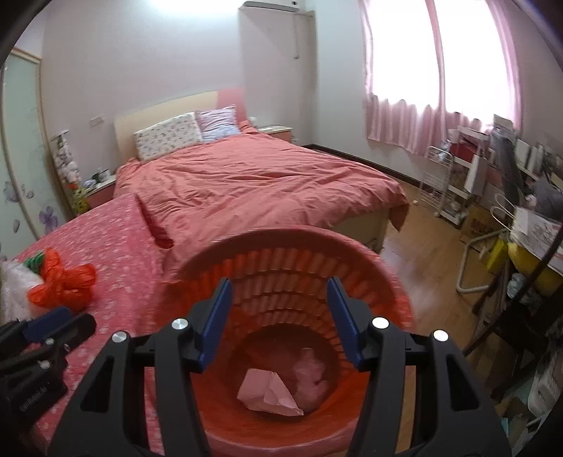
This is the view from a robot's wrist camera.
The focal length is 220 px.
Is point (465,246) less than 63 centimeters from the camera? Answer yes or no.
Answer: No
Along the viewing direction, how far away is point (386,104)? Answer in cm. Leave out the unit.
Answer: 181
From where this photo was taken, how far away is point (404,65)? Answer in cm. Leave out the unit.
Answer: 140
